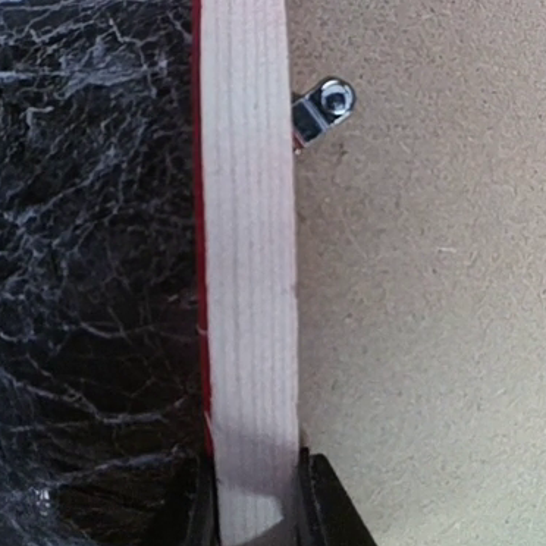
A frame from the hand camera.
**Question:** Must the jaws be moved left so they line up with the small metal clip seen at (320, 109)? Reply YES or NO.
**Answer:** NO

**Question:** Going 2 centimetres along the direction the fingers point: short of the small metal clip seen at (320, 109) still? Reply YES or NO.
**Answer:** YES

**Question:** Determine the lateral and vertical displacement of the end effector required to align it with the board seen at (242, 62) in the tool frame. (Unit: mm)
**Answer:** The gripper should go 3 millimetres to the left and 75 millimetres up.

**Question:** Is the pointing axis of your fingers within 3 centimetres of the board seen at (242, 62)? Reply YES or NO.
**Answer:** NO

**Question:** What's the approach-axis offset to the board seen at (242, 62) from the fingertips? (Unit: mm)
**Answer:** 29 millimetres ahead.

